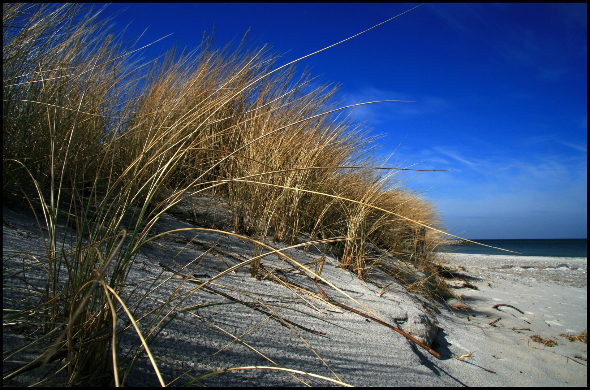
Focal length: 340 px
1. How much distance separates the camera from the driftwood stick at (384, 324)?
Approx. 1.001 m
